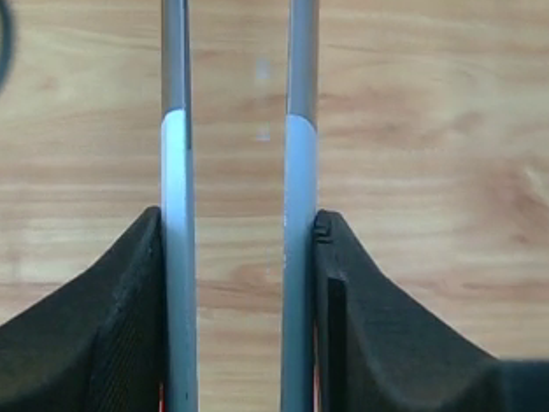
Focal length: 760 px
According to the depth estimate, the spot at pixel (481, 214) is 38 cm from the camera.
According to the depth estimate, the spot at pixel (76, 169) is 39 cm from the camera.
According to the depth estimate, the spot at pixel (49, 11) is 38 cm from the camera.
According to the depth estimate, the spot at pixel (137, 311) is 10 cm from the camera.
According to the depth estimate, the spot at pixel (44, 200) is 39 cm from the camera.
